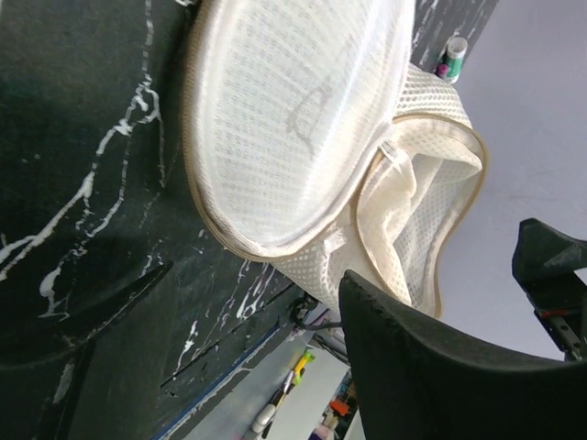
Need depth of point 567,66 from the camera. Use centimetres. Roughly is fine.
66 centimetres

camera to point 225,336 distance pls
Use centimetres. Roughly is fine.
30 centimetres

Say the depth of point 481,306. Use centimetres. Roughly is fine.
78 centimetres

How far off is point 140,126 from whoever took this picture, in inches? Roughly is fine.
4 inches

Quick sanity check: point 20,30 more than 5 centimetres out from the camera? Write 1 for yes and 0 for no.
1

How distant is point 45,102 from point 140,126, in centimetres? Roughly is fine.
3 centimetres

